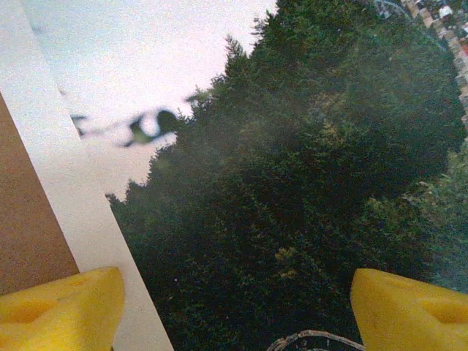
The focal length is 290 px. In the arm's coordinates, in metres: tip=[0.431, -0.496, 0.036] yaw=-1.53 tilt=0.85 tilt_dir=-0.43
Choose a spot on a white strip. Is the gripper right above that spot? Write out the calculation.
White strip: at (30, 91)
Where the gripper would land: (216, 279)
Gap right in the image ≈ -0.068 m
Gap up in the image ≈ 0.062 m
Image right, in the arm's axes = (cos(yaw), sin(yaw)) = (cos(-1.53), sin(-1.53)) = (0.041, -0.999)
Image up, in the arm's axes = (-sin(yaw), cos(yaw)) = (0.999, 0.041)
Move = gap right × image right + gap up × image up = -0.068 × (0.041, -0.999) + 0.062 × (0.999, 0.041) = (0.059, 0.070) m
New position = tip + move = (0.431, -0.496) + (0.059, 0.070) = (0.490, -0.426) m
Length of the move = √(0.059² + 0.070²) = 0.092 m
Lined up (within 0.02 m)? 0.092 ≥ 0.02, so no
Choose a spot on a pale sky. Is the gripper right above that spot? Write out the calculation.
Pale sky: at (124, 58)
Where the gripper would land: (216, 279)
Gap right in the image ≈ -0.041 m
Gap up in the image ≈ 0.082 m
Image right, in the arm's axes = (cos(yaw), sin(yaw)) = (cos(-1.53), sin(-1.53)) = (0.041, -0.999)
Image up, in the arm's axes = (-sin(yaw), cos(yaw)) = (0.999, 0.041)
Move = gap right × image right + gap up × image up = -0.041 × (0.041, -0.999) + 0.082 × (0.999, 0.041) = (0.080, 0.044) m
New position = tip + move = (0.431, -0.496) + (0.080, 0.044) = (0.511, -0.452) m
Length of the move = √(0.080² + 0.044²) = 0.091 m
Lined up (within 0.02 m)? 0.091 ≥ 0.02, so no
